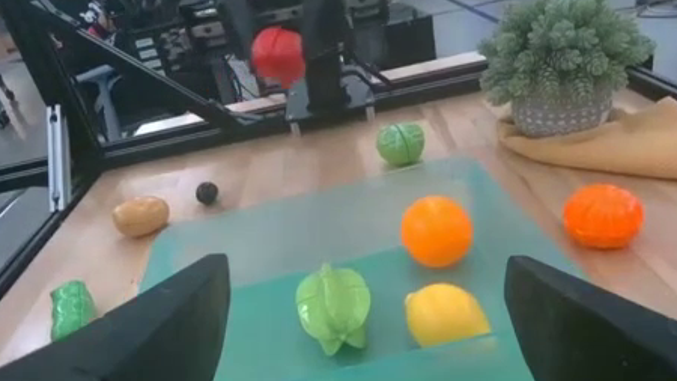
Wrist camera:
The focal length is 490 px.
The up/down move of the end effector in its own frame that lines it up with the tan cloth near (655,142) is 4.6 centimeters down.
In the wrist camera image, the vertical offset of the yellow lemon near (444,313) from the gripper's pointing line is 11.0 centimeters down.
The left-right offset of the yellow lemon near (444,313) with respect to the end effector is 5.9 centimeters to the right.
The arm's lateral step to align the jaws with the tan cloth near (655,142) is 27.4 centimeters to the right.
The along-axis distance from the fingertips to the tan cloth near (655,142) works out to 31.8 centimeters.
